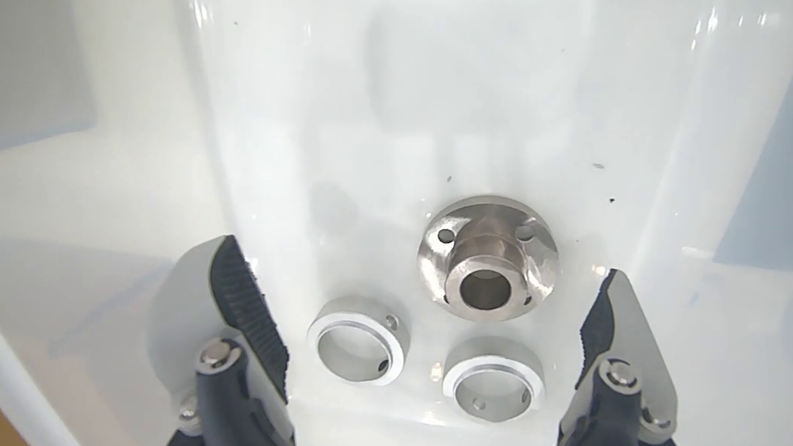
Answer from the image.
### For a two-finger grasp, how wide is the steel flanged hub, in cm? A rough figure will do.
5 centimeters.

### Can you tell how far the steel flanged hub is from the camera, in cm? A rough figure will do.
13 centimeters.

